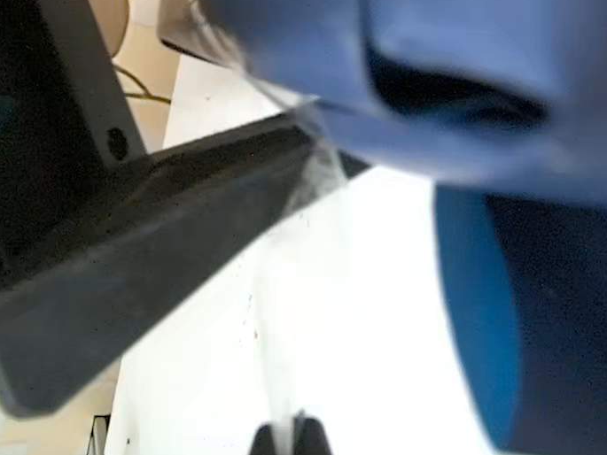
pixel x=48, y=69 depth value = 12.4 centimetres
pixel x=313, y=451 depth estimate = 8.6 centimetres
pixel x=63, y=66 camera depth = 12.3 centimetres
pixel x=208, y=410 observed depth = 33.5 centimetres
